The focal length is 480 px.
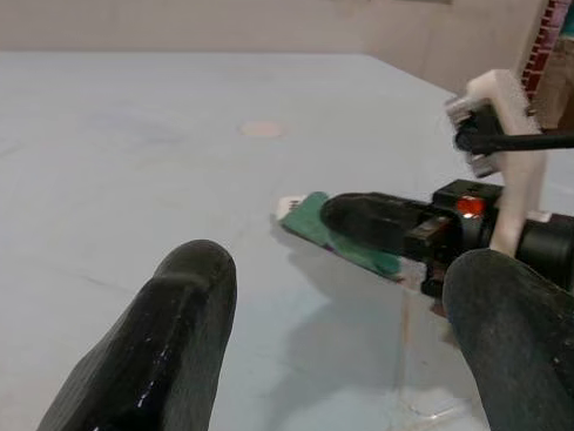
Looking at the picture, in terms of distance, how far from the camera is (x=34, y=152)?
16.04 inches

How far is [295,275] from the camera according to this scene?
286mm

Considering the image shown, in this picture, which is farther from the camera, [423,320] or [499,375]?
[423,320]

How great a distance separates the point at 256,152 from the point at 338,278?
19.9 centimetres

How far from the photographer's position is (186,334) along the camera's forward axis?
2.66 inches

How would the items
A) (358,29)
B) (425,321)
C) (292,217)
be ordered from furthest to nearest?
(358,29) > (292,217) > (425,321)

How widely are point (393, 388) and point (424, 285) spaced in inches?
2.66

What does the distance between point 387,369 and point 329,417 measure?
42 millimetres

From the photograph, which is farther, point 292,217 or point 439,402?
point 292,217

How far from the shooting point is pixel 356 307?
26.6 centimetres

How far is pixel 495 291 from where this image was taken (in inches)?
3.23

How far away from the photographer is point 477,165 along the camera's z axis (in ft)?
0.739

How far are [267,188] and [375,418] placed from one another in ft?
0.715

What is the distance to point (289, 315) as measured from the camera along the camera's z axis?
0.838 feet

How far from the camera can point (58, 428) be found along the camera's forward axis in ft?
0.191

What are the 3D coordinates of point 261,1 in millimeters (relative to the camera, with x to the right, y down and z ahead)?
(-45, -379, 853)

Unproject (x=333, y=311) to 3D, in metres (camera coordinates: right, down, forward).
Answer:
(0.026, 0.053, 0.260)

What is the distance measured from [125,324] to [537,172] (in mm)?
206

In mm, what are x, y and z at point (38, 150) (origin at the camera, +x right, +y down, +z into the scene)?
(-210, -54, 411)

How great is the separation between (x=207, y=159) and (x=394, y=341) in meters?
0.249

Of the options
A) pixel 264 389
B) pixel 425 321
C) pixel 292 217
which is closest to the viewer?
pixel 264 389

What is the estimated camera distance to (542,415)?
0.213 ft
